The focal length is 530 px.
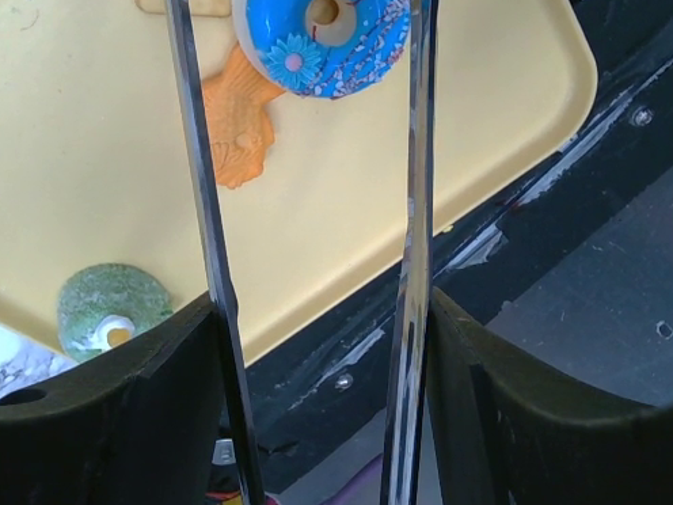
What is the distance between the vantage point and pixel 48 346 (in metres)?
0.288

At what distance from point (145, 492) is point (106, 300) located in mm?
196

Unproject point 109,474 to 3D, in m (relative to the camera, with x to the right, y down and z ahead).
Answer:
(-0.031, 0.030, 0.073)

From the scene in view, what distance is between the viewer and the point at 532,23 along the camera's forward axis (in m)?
0.234

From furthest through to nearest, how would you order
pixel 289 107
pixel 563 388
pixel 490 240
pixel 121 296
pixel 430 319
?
pixel 490 240 → pixel 121 296 → pixel 289 107 → pixel 430 319 → pixel 563 388

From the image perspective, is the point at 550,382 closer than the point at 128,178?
Yes

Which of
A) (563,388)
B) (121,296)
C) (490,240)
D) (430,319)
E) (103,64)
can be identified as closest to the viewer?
(563,388)

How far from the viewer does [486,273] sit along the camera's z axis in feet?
1.072

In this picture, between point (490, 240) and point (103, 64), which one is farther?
point (490, 240)

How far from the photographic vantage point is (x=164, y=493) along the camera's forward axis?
95mm

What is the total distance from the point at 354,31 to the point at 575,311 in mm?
261

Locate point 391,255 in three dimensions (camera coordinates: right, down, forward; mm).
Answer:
(31, 2, 296)

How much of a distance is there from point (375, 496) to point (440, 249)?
0.880ft

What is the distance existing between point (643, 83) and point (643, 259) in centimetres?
12.9

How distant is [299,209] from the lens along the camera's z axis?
27.5 centimetres

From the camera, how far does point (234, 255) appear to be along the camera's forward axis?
0.939 ft

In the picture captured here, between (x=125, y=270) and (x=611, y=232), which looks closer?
(x=125, y=270)

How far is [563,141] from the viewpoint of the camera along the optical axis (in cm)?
26.4

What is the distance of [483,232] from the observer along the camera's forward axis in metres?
0.307

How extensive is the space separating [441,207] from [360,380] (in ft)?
0.475

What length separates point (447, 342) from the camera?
4.26 inches

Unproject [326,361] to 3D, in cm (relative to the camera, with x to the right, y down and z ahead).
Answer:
(-0.7, 7.1, 35.3)

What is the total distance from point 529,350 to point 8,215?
1.092ft
